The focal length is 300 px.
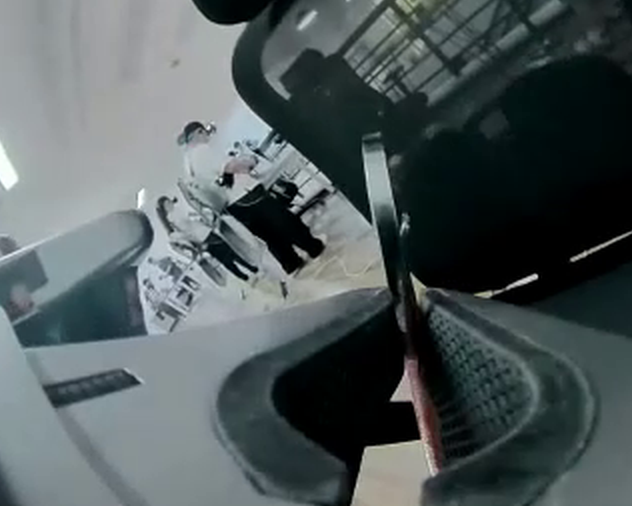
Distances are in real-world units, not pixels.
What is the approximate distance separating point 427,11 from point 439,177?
0.634 feet

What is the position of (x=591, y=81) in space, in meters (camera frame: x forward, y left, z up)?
(0.170, -0.248, 0.141)

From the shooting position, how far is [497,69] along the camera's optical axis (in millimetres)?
217

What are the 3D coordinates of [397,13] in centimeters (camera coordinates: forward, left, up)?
(23.6, -7.0, 24.0)

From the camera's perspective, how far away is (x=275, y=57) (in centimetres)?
35.7

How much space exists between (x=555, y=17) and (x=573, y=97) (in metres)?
0.082

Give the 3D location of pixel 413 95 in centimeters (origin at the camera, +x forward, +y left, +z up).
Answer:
(28.7, -10.0, 16.8)

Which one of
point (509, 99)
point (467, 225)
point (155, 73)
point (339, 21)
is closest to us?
point (509, 99)

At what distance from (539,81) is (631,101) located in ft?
0.320

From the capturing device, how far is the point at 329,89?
34.4 centimetres

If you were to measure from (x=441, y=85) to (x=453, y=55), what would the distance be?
0.116ft

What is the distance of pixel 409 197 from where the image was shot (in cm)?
37.8

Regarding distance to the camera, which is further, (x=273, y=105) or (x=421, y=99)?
(x=273, y=105)

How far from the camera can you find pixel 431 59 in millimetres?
249

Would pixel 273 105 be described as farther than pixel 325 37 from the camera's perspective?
Yes

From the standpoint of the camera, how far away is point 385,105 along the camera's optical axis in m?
0.315

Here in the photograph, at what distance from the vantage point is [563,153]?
233mm

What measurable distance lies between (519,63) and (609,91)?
0.096 m

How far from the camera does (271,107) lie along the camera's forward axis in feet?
1.352

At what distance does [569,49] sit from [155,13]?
5364 millimetres

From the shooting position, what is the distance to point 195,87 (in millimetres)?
4904

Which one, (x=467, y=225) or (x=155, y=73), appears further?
(x=155, y=73)

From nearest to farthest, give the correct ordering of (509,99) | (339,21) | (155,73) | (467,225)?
(509,99)
(339,21)
(467,225)
(155,73)
